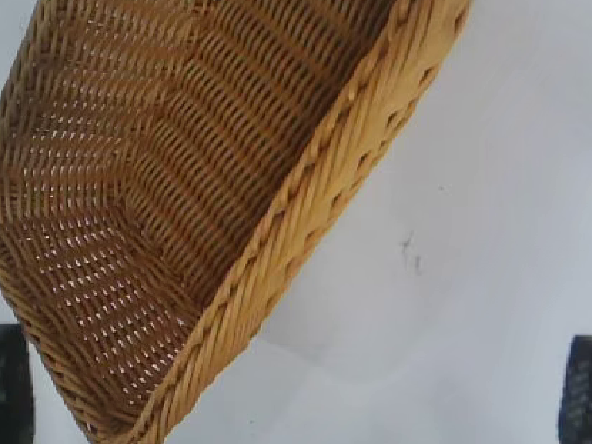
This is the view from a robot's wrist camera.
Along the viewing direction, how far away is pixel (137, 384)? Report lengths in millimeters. I'd estimate 357 millimeters.
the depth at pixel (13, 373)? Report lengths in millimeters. The camera is 113 millimeters from pixel (13, 373).
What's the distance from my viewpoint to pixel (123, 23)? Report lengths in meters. Its depth is about 0.372 meters.
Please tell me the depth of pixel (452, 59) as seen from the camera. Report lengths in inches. Roughly 11.8 inches from the viewpoint.
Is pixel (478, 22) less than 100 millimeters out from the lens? No
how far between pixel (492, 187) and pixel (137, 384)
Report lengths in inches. About 7.6 inches.
